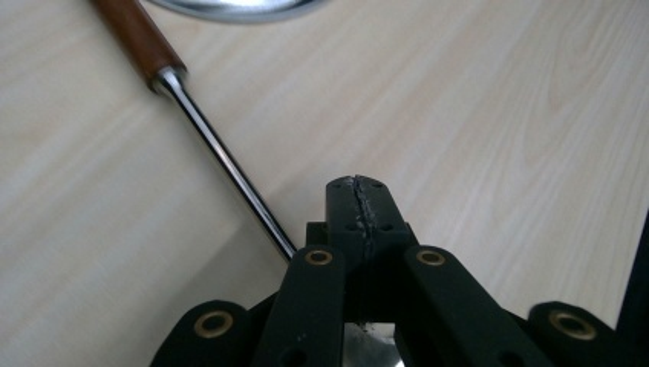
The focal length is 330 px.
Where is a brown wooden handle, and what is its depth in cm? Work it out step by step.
Pixel: (144, 45)
Edges: (122, 45), (153, 23)
Apparent size = sqrt((153 - 122)^2 + (45 - 23)^2) = 38 px
Actual size: about 1.6 cm
Depth = focal length * actual size / apparent size = 330 * 1.6 / 38 = 13.9 cm
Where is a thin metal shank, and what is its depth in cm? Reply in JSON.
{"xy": [167, 84], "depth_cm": 13.5}
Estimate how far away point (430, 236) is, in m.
0.146
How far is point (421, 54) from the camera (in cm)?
17.9
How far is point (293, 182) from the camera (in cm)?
14.1
